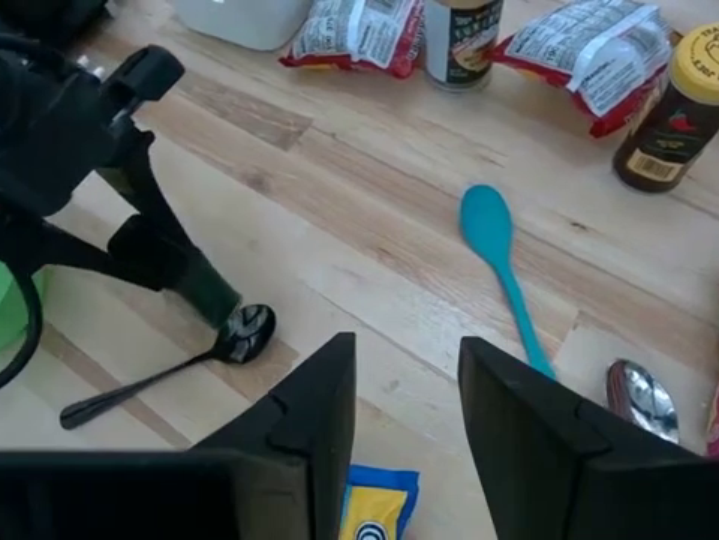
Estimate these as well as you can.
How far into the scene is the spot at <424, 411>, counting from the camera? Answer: roughly 320 millimeters
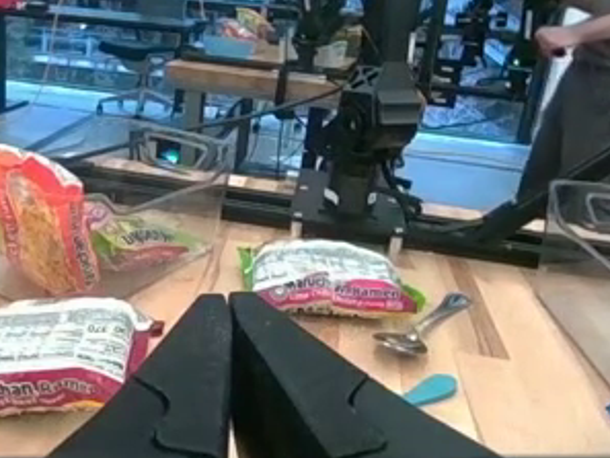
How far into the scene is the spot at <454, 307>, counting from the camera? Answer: roughly 630 millimeters
